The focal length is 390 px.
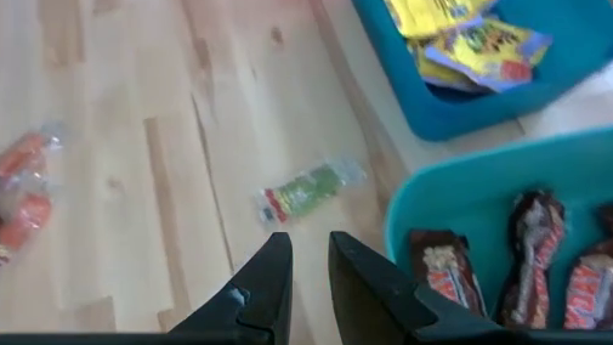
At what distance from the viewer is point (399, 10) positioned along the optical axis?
1.026ft

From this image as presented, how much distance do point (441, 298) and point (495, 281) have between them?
21.1cm

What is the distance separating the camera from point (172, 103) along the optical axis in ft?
1.070

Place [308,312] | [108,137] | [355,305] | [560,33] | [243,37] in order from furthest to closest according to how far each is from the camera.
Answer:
[243,37]
[108,137]
[560,33]
[308,312]
[355,305]

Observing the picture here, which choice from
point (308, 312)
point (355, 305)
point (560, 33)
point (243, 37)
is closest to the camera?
point (355, 305)

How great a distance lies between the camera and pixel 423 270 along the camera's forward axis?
0.247 m

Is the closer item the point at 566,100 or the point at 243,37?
the point at 566,100

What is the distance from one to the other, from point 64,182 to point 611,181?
15.23 inches

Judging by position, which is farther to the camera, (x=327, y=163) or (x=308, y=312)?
(x=327, y=163)

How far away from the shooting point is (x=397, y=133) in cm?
30.4

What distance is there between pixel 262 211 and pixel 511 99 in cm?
17.6

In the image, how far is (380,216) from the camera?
281 mm

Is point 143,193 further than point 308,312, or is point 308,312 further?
point 143,193

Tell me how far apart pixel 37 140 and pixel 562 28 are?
40.8 centimetres

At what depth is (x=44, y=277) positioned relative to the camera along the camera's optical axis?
0.911ft

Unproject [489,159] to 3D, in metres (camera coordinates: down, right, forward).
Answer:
(-0.006, 0.096, 0.214)

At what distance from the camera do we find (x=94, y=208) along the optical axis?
296 mm

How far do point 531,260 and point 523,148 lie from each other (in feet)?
0.224

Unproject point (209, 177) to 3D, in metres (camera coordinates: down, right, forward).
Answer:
(0.004, -0.075, 0.299)

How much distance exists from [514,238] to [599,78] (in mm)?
155

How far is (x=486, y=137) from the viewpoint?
298 millimetres

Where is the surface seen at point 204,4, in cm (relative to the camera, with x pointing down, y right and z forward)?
(-15.5, -9.4, 36.4)

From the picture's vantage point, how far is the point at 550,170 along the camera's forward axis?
238 mm
